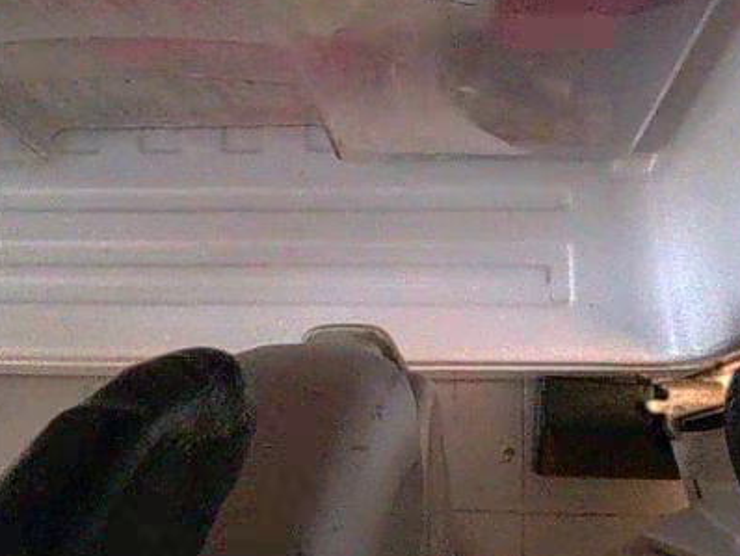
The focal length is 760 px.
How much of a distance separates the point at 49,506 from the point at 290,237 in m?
0.347

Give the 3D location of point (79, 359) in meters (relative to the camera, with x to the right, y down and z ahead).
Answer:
(-0.159, 0.046, 0.428)

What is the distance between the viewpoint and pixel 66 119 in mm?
414

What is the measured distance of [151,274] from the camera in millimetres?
420

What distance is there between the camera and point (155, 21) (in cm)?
30.3

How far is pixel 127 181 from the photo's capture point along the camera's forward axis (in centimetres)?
42.4

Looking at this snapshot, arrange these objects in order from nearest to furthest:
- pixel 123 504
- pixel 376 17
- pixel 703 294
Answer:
pixel 123 504 → pixel 376 17 → pixel 703 294

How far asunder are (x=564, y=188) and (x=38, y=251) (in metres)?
0.289

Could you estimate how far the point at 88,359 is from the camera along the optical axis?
42.6 cm

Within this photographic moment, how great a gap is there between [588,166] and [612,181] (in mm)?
15

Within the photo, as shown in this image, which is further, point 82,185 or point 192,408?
point 82,185

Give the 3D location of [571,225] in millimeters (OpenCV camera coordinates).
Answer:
(106, -27, 387)

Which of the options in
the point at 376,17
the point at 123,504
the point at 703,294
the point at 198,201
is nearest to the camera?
the point at 123,504

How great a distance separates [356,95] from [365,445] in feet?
0.768

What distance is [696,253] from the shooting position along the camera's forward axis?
351mm

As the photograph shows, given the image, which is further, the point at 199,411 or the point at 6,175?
the point at 6,175

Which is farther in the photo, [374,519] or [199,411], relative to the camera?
[374,519]

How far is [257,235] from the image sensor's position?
1.350ft

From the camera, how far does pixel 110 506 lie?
2.64 inches

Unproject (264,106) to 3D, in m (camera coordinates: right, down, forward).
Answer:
(-0.050, -0.083, 0.377)

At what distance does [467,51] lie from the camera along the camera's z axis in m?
0.299

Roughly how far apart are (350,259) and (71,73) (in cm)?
15.7

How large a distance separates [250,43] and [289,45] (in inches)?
0.63
